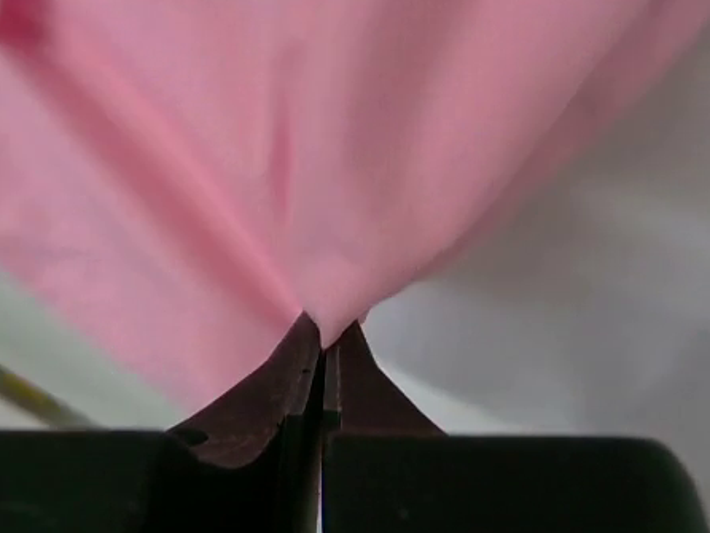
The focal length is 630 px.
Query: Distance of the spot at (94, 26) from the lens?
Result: about 10 inches
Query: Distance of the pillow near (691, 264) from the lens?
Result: about 9 inches
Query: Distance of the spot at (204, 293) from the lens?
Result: about 10 inches
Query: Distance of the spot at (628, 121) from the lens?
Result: about 8 inches
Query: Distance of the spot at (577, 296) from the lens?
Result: about 10 inches
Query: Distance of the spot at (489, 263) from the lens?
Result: about 10 inches
